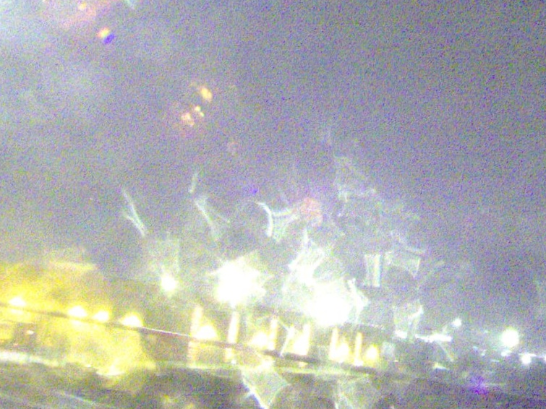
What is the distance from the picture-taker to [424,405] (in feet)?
17.8

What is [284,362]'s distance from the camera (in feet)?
20.8

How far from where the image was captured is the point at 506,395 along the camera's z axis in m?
5.00

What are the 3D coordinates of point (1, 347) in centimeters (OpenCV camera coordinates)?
(-313, 163, 862)

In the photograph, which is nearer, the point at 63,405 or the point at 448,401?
the point at 448,401

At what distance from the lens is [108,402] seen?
24.3 ft

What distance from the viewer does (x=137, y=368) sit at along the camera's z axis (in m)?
7.28

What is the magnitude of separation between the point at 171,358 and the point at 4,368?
2.53 metres

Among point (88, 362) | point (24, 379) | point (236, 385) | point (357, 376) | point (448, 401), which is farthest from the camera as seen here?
point (24, 379)

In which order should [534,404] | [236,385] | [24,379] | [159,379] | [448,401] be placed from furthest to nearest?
[24,379] > [159,379] > [236,385] > [448,401] > [534,404]

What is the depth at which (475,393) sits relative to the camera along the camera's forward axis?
17.0ft

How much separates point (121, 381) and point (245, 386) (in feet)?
5.24

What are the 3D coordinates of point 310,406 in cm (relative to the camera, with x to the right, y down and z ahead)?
(32, 168, 604)

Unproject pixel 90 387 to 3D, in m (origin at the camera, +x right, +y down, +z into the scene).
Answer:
(-1.91, 1.87, 7.65)

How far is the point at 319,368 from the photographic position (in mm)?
6069

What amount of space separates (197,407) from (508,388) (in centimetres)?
303

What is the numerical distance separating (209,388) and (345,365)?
159cm

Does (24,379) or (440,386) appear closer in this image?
(440,386)

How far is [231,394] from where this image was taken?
6.58m

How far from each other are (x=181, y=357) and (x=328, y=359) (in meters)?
1.78

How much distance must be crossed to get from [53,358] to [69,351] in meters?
0.25

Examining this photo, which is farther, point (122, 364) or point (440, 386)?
point (122, 364)

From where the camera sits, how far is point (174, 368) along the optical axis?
7.04 m
